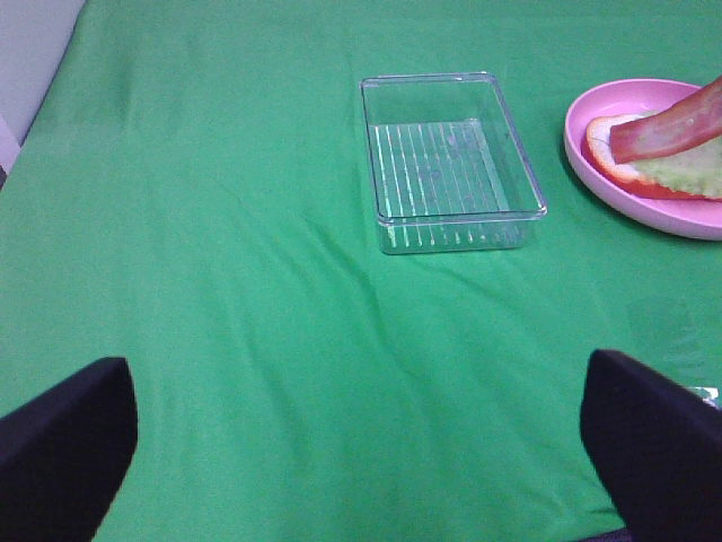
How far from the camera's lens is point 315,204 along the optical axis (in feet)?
1.642

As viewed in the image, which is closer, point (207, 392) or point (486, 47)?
point (207, 392)

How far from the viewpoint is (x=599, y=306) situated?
435mm

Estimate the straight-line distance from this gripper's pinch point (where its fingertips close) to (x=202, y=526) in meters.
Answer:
0.267

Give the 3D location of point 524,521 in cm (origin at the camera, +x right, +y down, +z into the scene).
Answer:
(9.9, 16.4, 33.7)

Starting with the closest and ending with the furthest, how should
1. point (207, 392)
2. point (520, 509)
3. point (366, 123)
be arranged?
point (520, 509) → point (207, 392) → point (366, 123)

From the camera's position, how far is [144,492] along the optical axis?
1.128 feet

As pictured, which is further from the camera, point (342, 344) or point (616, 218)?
point (616, 218)

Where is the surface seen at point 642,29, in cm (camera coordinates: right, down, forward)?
(35.4, -27.0, 70.1)

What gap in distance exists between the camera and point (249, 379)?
391 millimetres

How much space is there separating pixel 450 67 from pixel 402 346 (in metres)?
0.373

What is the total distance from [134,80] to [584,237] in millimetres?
494

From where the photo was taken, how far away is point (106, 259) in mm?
459

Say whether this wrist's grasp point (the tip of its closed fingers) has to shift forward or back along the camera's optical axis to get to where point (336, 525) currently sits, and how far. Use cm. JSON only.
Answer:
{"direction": "forward", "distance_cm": 21.3}

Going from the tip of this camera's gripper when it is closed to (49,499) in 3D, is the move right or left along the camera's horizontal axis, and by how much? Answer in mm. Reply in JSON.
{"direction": "left", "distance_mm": 49}

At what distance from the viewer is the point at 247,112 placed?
0.586 meters

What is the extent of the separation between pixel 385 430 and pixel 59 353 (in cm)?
23.8

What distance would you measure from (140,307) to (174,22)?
0.428 m

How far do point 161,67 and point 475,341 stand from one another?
469 mm

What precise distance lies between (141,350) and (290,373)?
0.362ft

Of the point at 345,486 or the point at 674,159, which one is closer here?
the point at 345,486

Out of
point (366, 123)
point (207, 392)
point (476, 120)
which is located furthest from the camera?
point (476, 120)

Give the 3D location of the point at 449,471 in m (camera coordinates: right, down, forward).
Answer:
(0.057, 0.142, 0.354)

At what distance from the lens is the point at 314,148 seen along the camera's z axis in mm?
550

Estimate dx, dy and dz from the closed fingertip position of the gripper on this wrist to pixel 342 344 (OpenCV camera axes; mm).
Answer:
(-12, 41, 289)

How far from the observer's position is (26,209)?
1.615 feet

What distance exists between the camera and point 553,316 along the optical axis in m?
0.428
